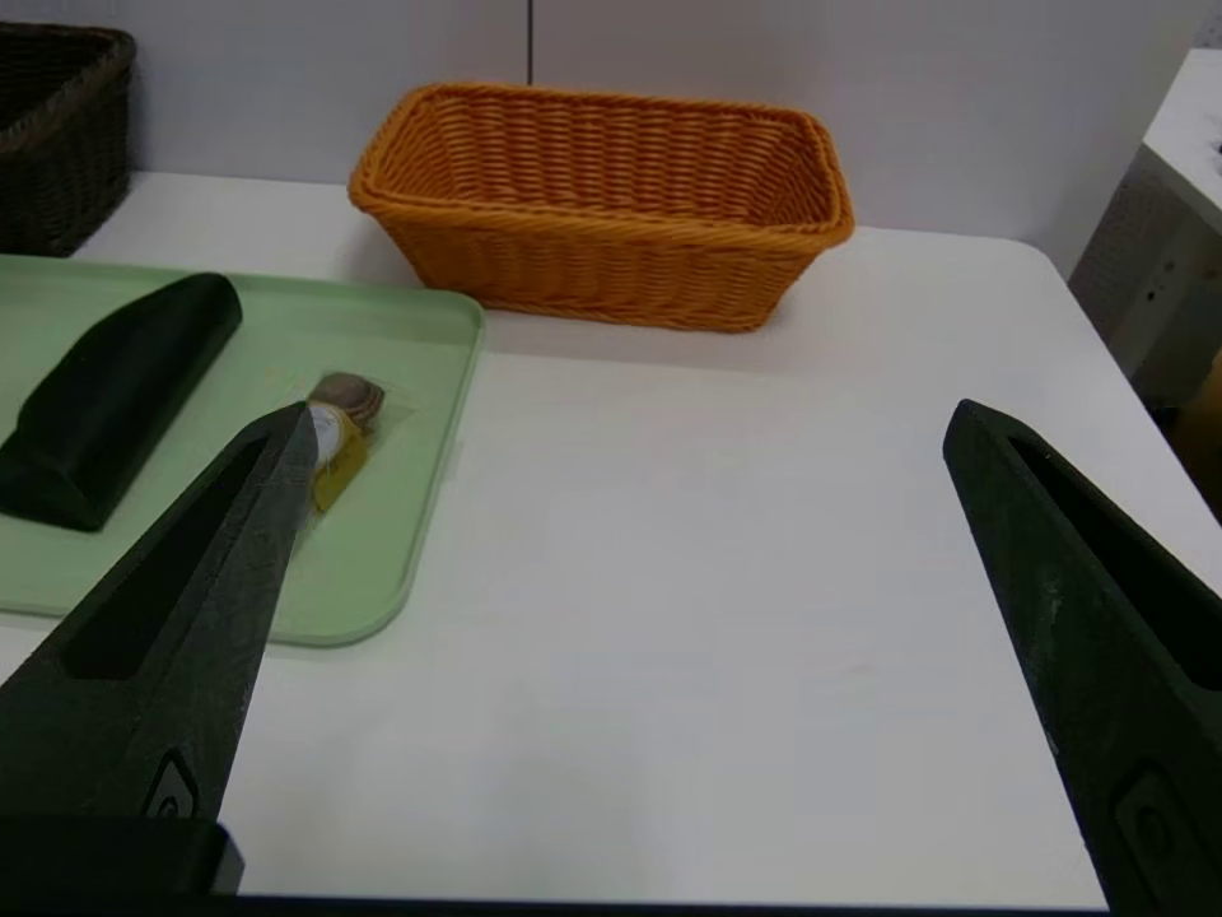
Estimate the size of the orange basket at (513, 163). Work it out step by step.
Real span ~ 28.7 cm
Opposite edges: (349, 187), (853, 227)
Span in the image = sqrt((853 - 349)**2 + (227 - 187)**2) = 506 px
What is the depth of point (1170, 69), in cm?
55.4
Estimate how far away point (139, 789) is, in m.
0.068
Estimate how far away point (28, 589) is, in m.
0.368
